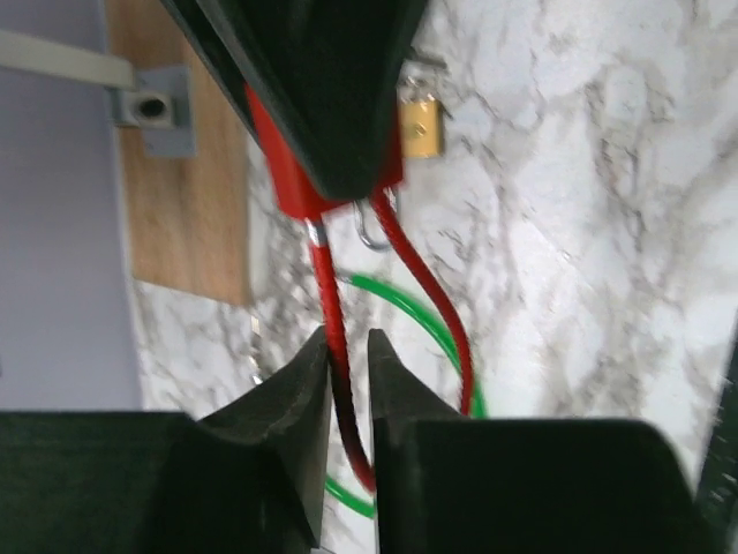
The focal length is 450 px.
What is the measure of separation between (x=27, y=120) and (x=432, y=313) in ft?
1.74

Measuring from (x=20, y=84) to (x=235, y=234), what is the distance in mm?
310

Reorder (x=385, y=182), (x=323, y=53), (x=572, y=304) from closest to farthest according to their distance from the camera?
(x=323, y=53), (x=385, y=182), (x=572, y=304)

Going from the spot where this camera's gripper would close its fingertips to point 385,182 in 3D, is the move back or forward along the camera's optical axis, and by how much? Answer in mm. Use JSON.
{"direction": "back", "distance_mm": 35}

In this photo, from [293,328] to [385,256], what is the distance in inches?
6.02

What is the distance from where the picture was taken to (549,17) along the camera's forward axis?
324mm

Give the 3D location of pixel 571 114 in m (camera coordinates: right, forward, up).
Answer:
(0.147, 0.330, 0.123)

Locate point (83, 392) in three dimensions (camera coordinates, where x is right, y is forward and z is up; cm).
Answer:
(-41.7, 64.7, -16.0)

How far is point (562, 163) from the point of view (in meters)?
0.34

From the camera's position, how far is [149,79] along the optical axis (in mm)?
531

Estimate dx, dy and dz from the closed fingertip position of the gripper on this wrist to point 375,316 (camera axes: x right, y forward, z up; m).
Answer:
(0.010, 0.306, -0.016)

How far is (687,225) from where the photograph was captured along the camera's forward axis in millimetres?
307

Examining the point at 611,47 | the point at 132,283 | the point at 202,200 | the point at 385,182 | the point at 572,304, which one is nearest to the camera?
the point at 385,182

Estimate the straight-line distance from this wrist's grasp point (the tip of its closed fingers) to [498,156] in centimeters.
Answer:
26.7

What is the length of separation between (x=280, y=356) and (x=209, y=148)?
0.25m

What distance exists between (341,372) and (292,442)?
5.5 centimetres

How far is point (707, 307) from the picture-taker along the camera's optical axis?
0.31 meters

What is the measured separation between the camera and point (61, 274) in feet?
1.96

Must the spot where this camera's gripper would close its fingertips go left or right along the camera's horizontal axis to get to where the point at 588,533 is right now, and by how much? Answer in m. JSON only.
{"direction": "right", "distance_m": 0.021}

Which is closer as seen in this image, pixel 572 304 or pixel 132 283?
pixel 572 304

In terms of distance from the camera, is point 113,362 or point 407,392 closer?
point 407,392

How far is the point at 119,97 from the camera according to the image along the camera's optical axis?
0.47 m

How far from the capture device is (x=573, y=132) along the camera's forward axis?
0.33 metres

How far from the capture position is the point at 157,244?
595 millimetres

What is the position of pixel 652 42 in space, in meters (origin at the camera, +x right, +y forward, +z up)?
(0.186, 0.297, 0.160)

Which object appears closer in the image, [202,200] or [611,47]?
[611,47]

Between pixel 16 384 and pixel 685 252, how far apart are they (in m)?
0.74
